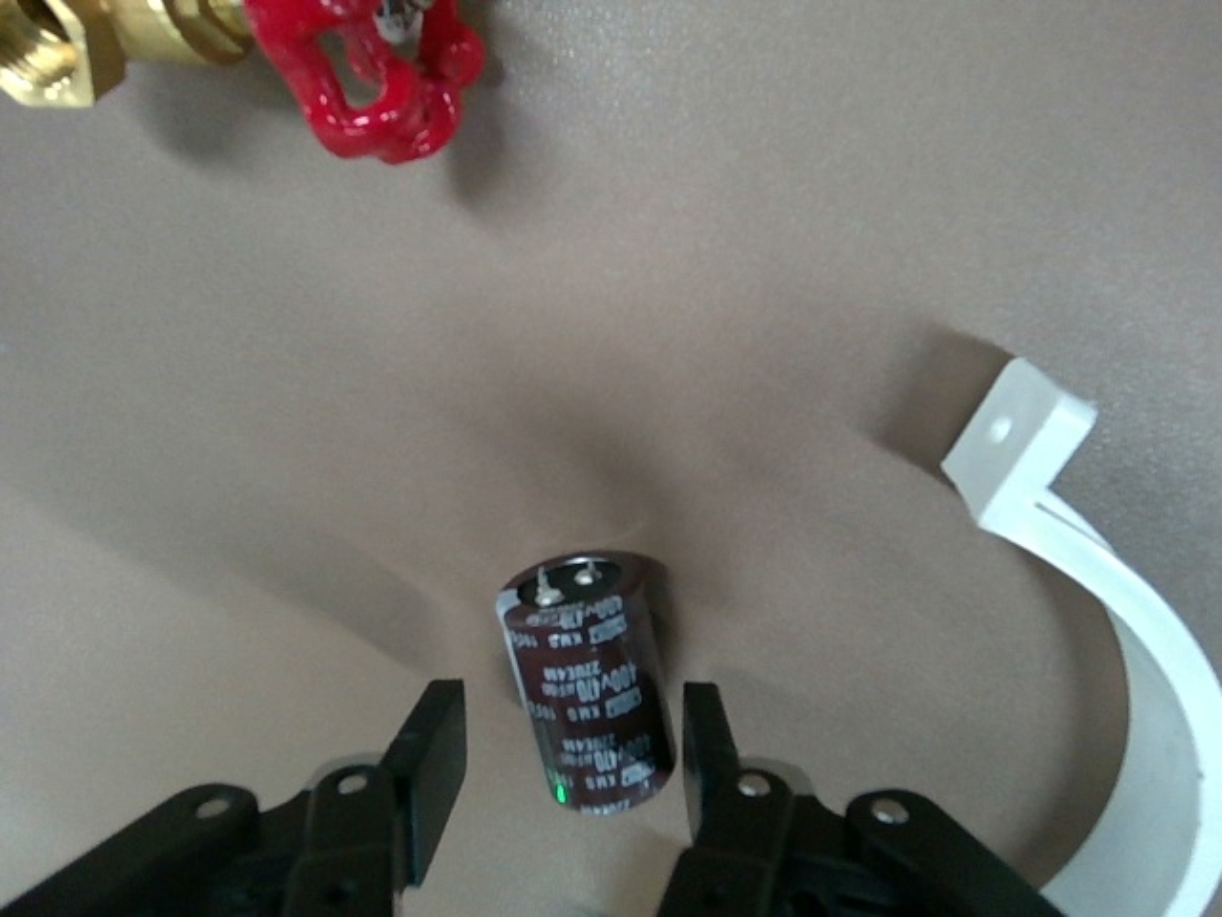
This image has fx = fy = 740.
Suppose another picture is butted against this photo's right edge. Is the red-handled brass valve nearer that shared border than the opposite edge? no
Which way does the electrolytic capacitor slide in the picture if it's pulled toward the red-handled brass valve, right or left? left
